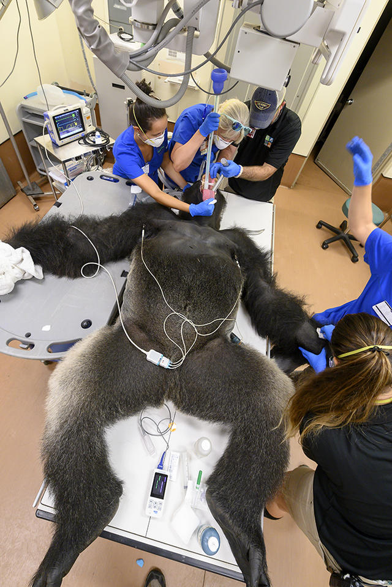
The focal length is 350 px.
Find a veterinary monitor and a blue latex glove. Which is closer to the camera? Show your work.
Veterinary monitor: pixel (68, 123), depth ~ 218.4 cm
Blue latex glove: pixel (361, 161), depth ~ 135.8 cm
Depths: 135.8 < 218.4
Answer: blue latex glove
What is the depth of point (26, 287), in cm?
137.2
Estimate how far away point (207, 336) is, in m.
1.327
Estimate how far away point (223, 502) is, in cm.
107.5
